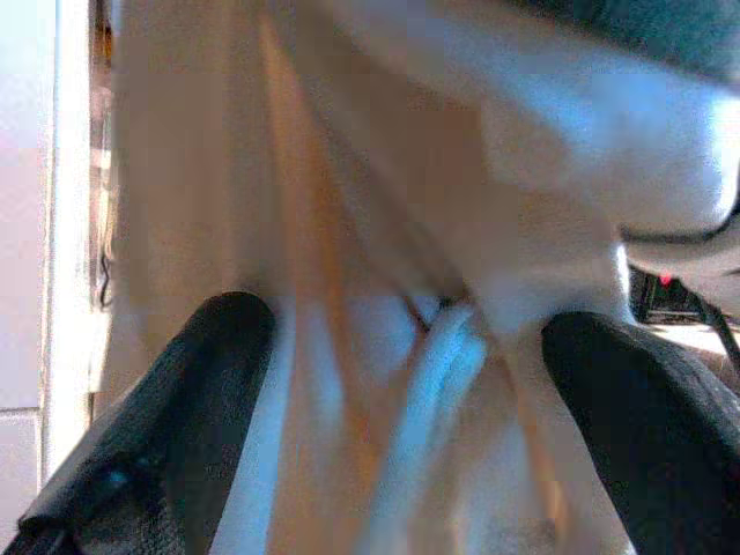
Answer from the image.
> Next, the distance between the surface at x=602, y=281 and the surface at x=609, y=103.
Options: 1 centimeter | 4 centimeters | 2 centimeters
4 centimeters
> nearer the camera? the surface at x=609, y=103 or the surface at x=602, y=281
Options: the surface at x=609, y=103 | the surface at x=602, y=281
the surface at x=609, y=103
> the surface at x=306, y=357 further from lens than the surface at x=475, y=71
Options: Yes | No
Yes
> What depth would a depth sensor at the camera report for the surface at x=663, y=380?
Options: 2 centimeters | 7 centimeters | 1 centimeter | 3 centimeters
7 centimeters
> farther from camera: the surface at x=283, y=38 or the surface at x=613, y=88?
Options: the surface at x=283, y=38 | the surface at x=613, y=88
the surface at x=283, y=38
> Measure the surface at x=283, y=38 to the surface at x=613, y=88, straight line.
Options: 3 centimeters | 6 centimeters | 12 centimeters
6 centimeters
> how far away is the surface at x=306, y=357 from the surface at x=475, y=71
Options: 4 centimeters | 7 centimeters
7 centimeters
